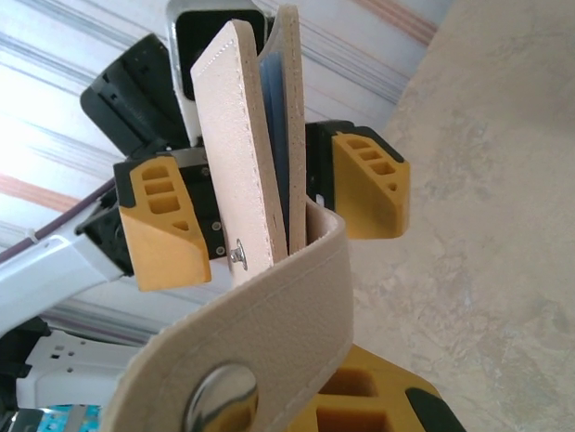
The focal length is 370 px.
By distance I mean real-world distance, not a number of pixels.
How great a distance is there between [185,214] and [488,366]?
0.275m

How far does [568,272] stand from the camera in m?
0.255

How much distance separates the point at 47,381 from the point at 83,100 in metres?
0.281

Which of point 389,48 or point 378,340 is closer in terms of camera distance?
point 378,340

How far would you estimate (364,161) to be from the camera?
172mm

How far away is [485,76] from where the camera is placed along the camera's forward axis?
40.6 centimetres

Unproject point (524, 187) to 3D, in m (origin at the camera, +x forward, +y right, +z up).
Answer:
(0.311, 0.204, 0.025)

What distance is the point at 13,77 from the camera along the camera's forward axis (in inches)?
21.80

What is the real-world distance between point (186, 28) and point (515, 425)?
31.9cm

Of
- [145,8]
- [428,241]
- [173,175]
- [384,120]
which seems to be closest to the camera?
[173,175]

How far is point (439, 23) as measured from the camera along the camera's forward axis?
1.931 feet

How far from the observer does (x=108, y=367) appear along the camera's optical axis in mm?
383

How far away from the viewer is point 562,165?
0.285 m

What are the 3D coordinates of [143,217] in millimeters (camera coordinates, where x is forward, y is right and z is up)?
(127, -50, -1)

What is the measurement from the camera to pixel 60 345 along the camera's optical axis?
38.6 cm

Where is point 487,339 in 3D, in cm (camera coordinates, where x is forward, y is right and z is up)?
(29.4, 16.2, -10.0)

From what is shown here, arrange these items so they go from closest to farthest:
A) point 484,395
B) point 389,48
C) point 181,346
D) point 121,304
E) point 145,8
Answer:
point 181,346
point 484,395
point 145,8
point 389,48
point 121,304

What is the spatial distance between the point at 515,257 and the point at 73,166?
0.650 metres

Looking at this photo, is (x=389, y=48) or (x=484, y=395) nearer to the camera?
(x=484, y=395)

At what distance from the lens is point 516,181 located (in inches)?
12.63

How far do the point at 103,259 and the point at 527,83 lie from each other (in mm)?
416

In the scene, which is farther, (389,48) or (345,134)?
(389,48)

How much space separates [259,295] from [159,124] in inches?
8.62
